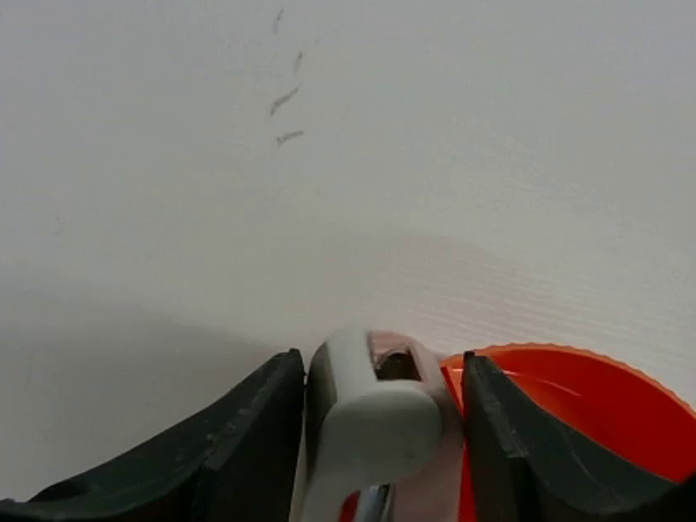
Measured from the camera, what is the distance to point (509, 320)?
0.929ft

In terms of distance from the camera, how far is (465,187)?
29.6 cm

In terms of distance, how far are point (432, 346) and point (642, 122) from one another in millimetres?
154

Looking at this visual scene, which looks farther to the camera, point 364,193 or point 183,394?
point 364,193

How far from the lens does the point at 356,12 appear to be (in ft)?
1.027

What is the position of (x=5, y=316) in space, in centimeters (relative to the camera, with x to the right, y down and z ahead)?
(-13.5, 2.2, 27.0)

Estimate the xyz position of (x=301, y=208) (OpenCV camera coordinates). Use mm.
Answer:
(-20, -23, 289)

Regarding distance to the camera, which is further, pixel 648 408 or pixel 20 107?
pixel 20 107

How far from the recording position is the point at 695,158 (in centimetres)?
30.8

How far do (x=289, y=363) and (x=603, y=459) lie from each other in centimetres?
7.6

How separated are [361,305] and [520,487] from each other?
0.203 meters

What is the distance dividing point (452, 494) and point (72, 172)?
8.58 inches

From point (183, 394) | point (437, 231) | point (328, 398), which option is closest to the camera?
point (328, 398)

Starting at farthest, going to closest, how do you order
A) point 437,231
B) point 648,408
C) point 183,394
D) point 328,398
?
point 437,231 → point 183,394 → point 648,408 → point 328,398

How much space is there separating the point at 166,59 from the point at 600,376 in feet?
0.746

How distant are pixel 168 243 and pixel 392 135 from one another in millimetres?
109

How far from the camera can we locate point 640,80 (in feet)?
1.035

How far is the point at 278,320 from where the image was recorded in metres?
0.277

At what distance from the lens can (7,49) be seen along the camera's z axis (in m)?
0.297

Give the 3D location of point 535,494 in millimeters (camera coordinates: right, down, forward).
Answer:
(21, 27, 71)

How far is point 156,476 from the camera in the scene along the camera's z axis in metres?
0.082

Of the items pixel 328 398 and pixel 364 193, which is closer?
pixel 328 398

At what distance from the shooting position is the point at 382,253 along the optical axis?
28.6 cm
